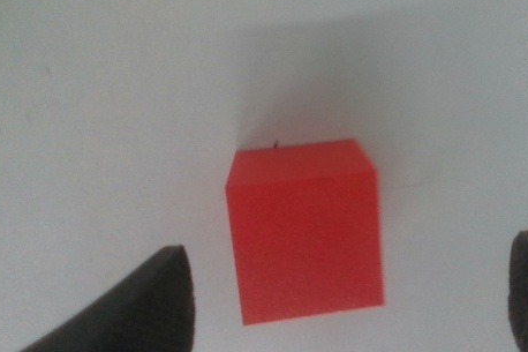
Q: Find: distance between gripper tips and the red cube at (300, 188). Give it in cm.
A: approximately 4.7 centimetres
